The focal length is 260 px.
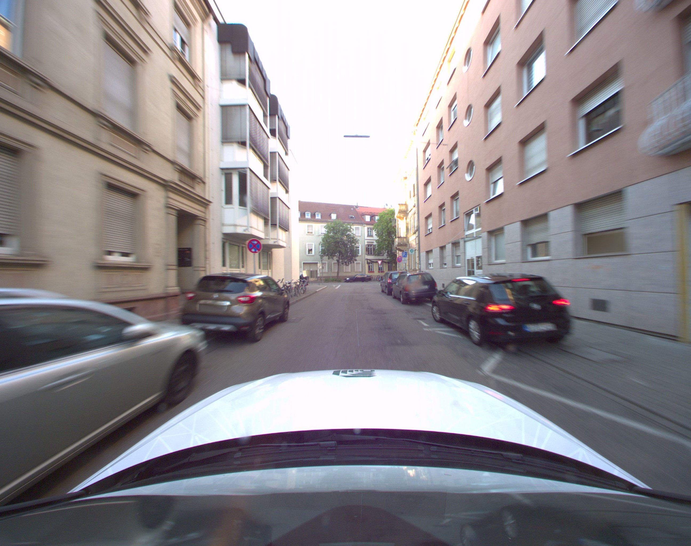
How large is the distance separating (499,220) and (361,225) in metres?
46.3

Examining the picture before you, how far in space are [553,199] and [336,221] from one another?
4197cm

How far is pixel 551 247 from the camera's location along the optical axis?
7626 mm

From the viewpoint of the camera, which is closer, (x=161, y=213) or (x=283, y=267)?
(x=161, y=213)

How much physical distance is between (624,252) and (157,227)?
39.5 ft

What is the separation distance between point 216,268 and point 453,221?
41.7 feet

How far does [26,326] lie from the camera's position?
1.76 m

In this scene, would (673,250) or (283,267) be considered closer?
(673,250)

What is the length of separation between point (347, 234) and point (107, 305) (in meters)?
42.4

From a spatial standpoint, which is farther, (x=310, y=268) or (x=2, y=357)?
(x=310, y=268)

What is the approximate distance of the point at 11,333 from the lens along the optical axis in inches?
66.5

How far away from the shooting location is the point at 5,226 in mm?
4578

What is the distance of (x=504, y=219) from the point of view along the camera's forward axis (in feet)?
32.7

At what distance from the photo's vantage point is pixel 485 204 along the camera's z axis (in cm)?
1132

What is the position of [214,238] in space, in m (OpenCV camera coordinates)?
(-5.86, -1.41, 11.13)

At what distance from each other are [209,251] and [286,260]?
1411cm

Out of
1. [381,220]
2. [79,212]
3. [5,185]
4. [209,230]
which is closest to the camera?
[5,185]

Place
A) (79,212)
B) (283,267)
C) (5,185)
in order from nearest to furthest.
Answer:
(5,185)
(79,212)
(283,267)

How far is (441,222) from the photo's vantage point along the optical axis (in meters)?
17.6

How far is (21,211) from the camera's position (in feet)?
15.6

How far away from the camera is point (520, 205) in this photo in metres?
8.97

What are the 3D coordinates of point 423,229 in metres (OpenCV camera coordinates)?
(6.09, -3.43, 21.62)

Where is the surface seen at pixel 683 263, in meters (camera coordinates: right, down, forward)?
(6.00, -0.15, 4.66)
